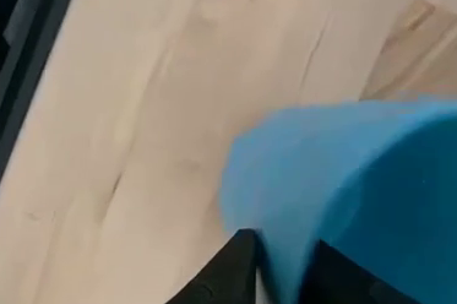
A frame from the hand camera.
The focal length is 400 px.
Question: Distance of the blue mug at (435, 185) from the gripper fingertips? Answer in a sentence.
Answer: From the end effector fingertips to the blue mug at (435, 185) it is 64mm.

